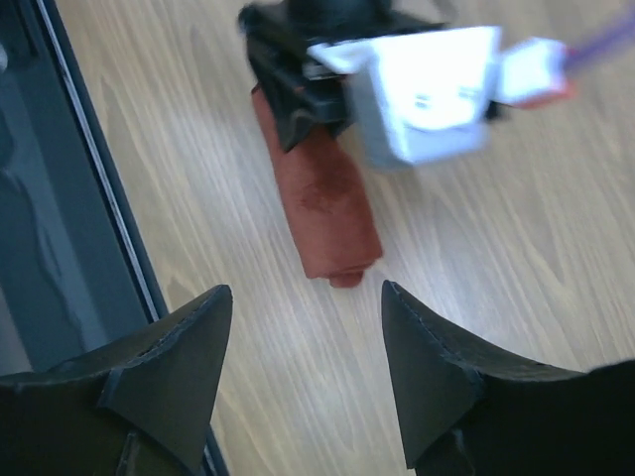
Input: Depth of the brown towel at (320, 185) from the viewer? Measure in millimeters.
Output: 273 millimetres
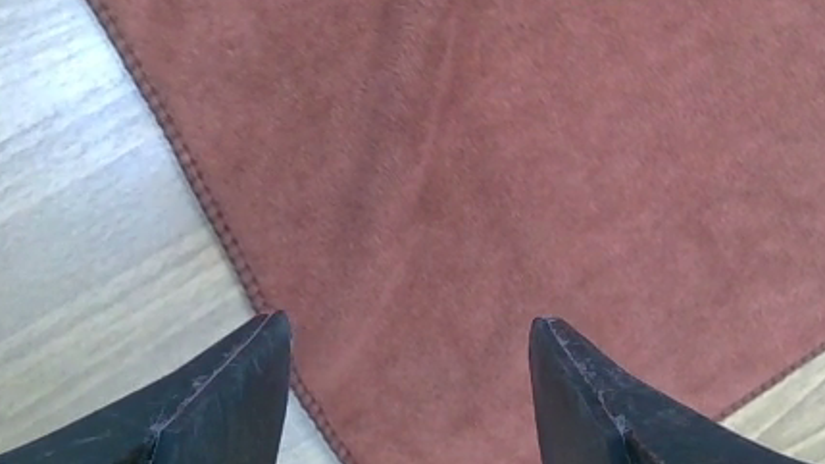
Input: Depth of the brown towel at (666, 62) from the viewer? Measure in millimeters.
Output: 265 millimetres
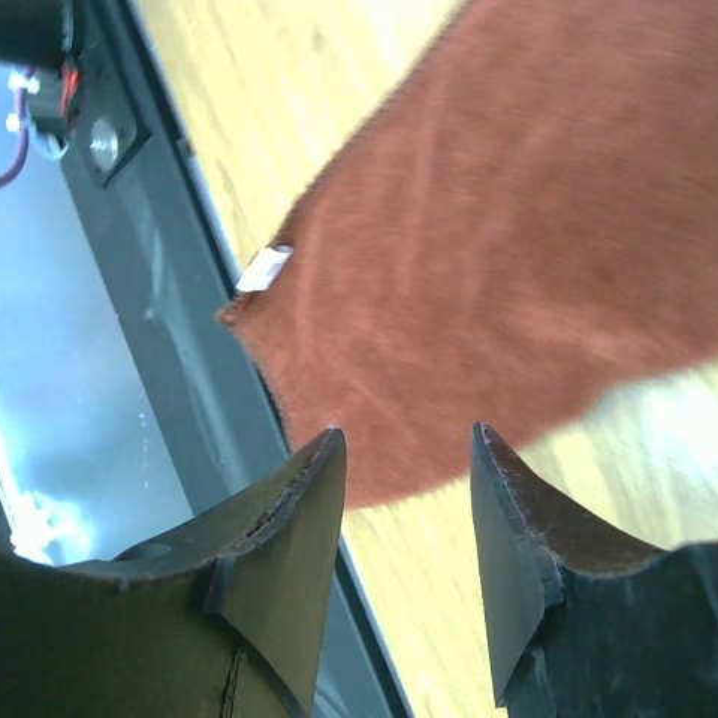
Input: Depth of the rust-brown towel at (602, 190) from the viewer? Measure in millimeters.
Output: 181 millimetres
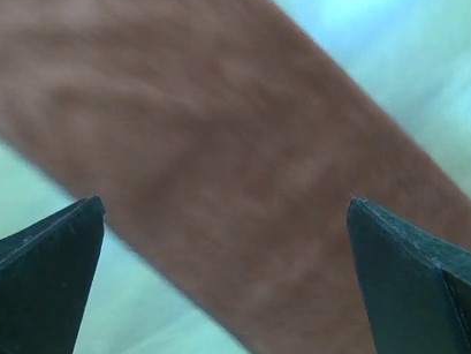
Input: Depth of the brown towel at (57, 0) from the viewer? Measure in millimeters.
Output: 231 millimetres
